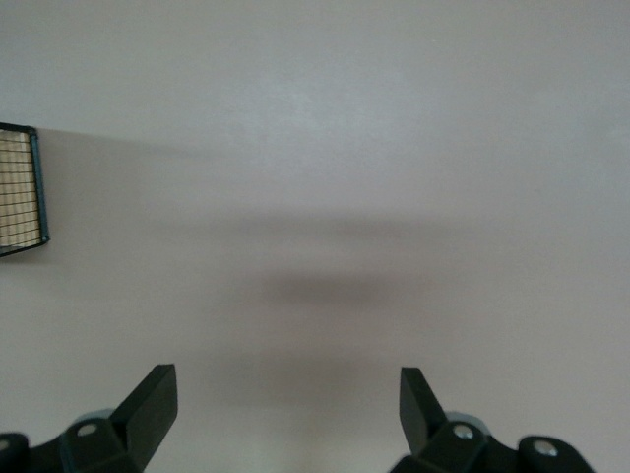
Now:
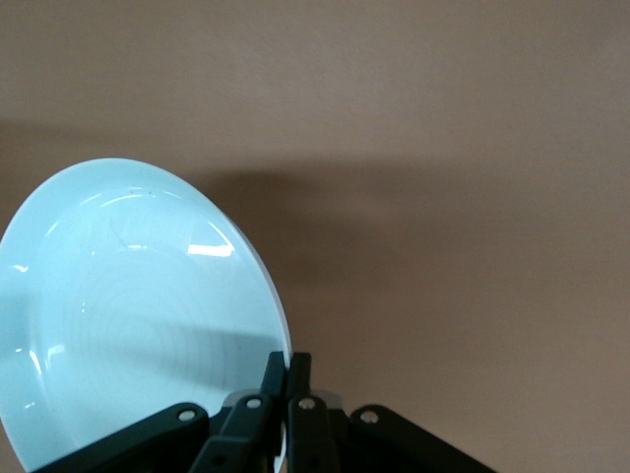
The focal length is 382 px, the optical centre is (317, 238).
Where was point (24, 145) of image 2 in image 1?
[145, 155]
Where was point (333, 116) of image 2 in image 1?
[358, 140]
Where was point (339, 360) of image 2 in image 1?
[358, 320]
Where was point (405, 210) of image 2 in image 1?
[407, 206]
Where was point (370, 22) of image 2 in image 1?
[384, 78]
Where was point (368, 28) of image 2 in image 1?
[383, 82]
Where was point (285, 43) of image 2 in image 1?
[328, 91]
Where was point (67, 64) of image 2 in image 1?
[181, 102]
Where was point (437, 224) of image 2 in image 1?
[431, 216]
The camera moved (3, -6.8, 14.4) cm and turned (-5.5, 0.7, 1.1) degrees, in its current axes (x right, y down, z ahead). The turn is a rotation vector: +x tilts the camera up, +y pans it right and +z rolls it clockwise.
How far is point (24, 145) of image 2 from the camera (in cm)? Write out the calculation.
Match in image 1: (145, 155)
Lens distortion: small
Corrected for the turn = (145, 155) rotated by (5.5, -0.7, -1.1) degrees = (133, 119)
Parallax in x = 133 - 24 = 109 px
Pixels from centre = 133 - 317 = -184 px
Depth = (focal length × move right - pixels from centre × move ahead) / parallax = (382 × 3 - (-184) × 14.4) / 109 = (1146 - (-2649.6)) / 109 = 3795.6 / 109 = 34.8 cm
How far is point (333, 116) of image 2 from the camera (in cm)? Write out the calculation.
Match in image 1: (358, 140)
Lens distortion: small
Corrected for the turn = (358, 140) rotated by (5.5, -0.7, -1.1) degrees = (352, 99)
Parallax in x = 352 - 333 = 19 px
Pixels from centre = 352 - 317 = 35 px
Depth = (focal length × move right - pixels from centre × move ahead) / parallax = (382 × 3 - 35 × 14.4) / 19 = (1146 - 504) / 19 = 642 / 19 = 33.8 cm
